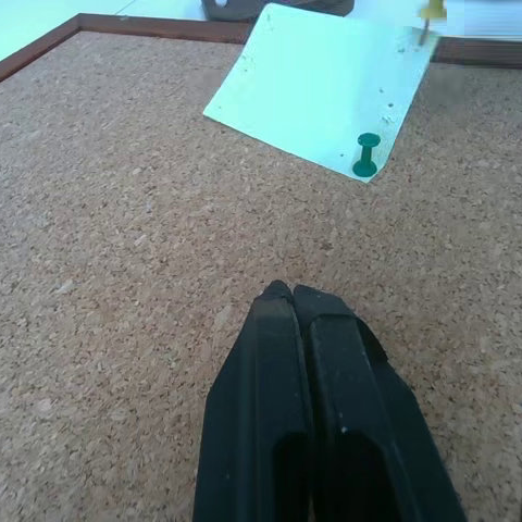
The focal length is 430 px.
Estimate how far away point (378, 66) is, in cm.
14.5
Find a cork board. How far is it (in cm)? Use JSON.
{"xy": [99, 231], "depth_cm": 13.3}
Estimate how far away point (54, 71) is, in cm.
21.8
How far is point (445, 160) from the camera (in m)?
0.132
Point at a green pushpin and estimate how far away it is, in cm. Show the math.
Position in the image: (365, 168)
Edges: (364, 176), (368, 133)
Size in the image = √((368 - 364)² + (176 - 133)²) = 43 px
True size ≈ 1.3 cm
Depth = focal length · true size / size in the image = 430 · 1.3 / 43 = 13.0 cm
